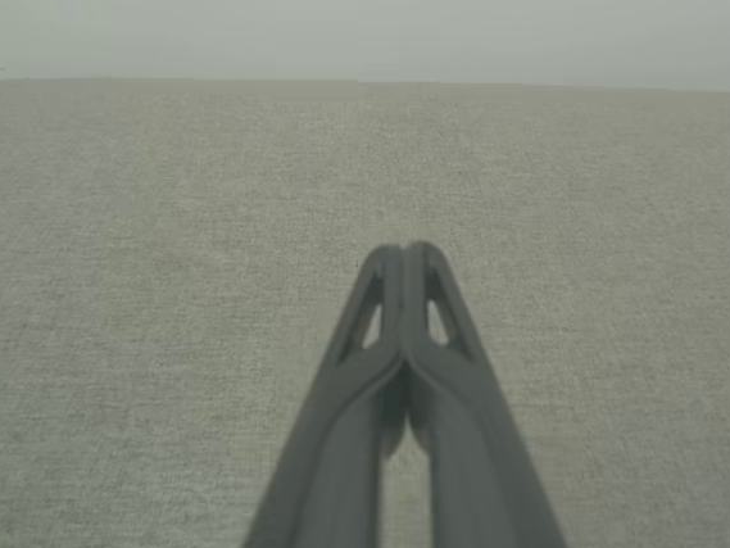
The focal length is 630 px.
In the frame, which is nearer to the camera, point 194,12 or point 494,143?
point 494,143

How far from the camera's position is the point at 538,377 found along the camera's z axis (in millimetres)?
239

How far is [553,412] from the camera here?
8.98 inches

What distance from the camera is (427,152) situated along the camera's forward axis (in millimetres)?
373

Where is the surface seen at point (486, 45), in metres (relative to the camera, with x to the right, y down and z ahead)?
(0.128, -0.244, 0.641)

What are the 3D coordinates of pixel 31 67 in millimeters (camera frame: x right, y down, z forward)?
(-350, -219, 681)

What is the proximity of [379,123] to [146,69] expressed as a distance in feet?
1.242

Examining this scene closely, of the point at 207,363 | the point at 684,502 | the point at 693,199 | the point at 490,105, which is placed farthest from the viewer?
the point at 490,105

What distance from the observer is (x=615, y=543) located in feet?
0.648

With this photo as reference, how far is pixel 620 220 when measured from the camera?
1.022 feet

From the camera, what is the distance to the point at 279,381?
0.242 metres

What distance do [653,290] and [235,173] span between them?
0.226 meters

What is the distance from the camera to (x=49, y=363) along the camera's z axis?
0.253 m

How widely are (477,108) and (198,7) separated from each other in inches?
13.70

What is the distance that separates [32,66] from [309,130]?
0.439 m

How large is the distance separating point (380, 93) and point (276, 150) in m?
0.128

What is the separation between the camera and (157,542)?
0.662 ft

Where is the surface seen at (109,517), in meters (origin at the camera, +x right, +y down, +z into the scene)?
(-0.077, 0.074, 0.207)

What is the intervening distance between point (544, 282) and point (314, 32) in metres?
0.462

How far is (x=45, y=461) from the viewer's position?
8.74 inches

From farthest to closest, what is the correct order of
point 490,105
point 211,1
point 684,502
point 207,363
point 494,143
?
point 211,1, point 490,105, point 494,143, point 207,363, point 684,502

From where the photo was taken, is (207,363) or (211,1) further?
(211,1)

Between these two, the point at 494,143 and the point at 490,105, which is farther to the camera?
the point at 490,105
